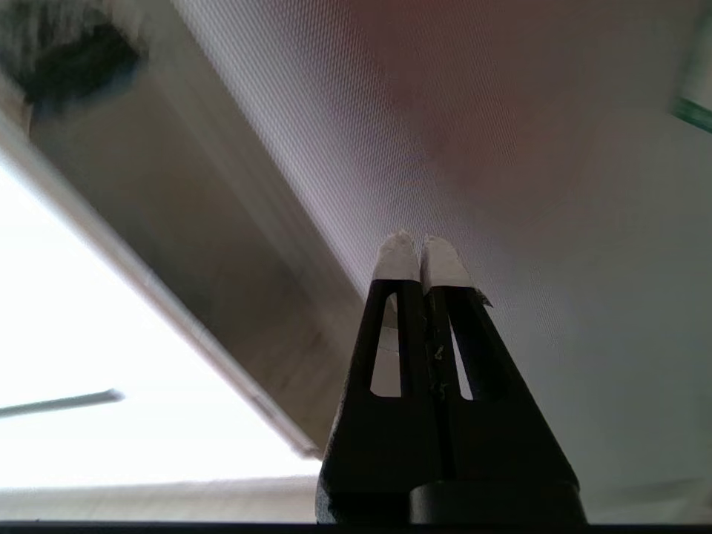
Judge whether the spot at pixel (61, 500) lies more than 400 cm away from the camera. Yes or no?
No.

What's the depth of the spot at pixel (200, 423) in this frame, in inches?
Approximately 59.8 in.

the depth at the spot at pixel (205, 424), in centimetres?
Approximately 151.2 cm.

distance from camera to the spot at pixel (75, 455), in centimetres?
Approximately 196.1 cm.

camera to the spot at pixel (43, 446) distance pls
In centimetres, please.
Approximately 197.1 cm.

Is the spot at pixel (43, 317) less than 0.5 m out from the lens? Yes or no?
No.

